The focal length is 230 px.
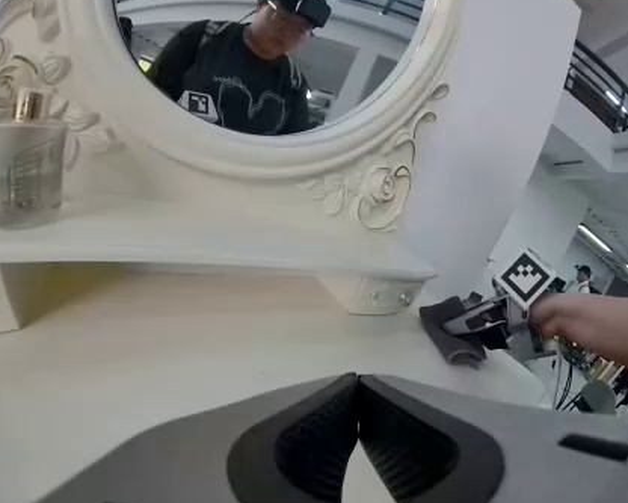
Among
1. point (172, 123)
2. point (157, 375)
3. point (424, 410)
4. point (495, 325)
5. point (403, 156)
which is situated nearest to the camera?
point (424, 410)

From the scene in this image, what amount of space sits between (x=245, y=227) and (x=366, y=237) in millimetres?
226

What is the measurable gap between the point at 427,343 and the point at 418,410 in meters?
0.310

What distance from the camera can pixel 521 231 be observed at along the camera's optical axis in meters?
2.647

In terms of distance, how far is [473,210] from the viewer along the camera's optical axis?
1.879 ft

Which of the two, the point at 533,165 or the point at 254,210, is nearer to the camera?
the point at 254,210

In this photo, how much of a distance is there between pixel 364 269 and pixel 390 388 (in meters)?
0.210

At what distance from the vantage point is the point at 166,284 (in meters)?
0.260

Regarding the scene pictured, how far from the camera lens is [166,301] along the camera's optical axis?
0.781 ft

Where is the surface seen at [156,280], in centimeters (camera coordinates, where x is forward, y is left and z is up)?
(26.0, 19.6, -3.3)

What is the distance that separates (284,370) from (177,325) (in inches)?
4.65

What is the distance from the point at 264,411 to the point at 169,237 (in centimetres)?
17.5

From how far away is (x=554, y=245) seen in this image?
2.508 metres

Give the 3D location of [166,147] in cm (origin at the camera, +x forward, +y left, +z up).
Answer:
(21.2, 15.5, 10.8)

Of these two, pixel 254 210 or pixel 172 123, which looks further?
pixel 254 210

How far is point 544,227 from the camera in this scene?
251.4 cm

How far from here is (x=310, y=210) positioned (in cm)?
34.3

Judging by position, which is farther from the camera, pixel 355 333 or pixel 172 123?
pixel 355 333

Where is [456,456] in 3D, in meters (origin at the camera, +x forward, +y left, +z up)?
(0.039, -0.036, -0.055)

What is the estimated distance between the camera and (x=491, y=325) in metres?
0.266

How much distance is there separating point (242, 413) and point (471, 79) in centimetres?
79.7

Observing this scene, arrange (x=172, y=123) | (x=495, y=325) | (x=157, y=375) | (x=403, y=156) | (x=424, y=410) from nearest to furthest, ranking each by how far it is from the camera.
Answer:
(x=424, y=410) → (x=157, y=375) → (x=172, y=123) → (x=495, y=325) → (x=403, y=156)

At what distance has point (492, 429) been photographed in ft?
0.144
